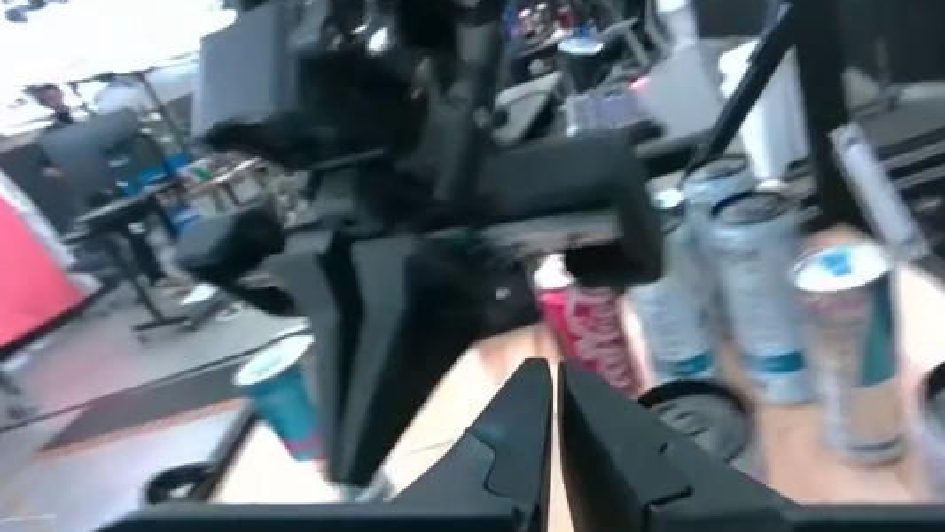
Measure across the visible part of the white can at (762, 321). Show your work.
Physical size ≈ 15.8 cm
Endpoints: (751, 192), (769, 402)
Apparent size = √((769 − 751)² + (402 − 192)²) = 211 px
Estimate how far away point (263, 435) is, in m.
0.677
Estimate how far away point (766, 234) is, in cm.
36.8
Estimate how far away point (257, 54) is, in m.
0.155
